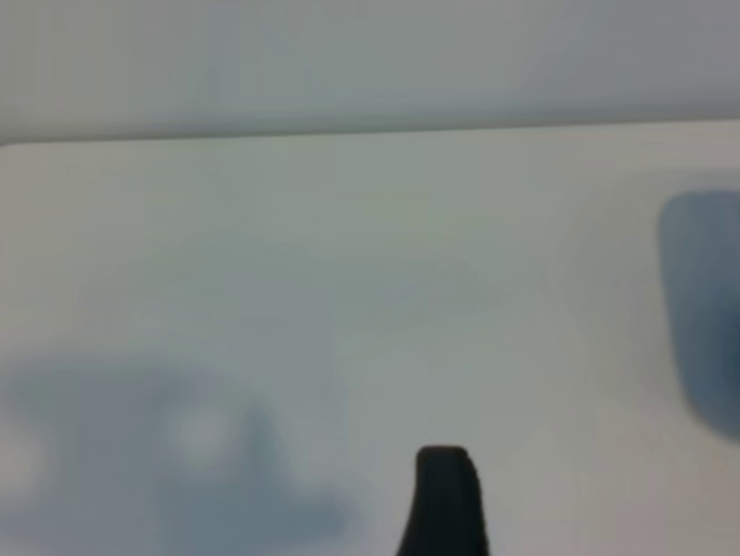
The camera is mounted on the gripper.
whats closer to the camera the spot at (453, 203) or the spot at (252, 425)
spot at (252, 425)
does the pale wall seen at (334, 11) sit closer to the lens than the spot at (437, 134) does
yes
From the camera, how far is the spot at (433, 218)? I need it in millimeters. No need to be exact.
604
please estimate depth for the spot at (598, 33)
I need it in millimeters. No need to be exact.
576
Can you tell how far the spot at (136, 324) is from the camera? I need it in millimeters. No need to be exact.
558
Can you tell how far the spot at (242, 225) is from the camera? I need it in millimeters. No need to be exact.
597
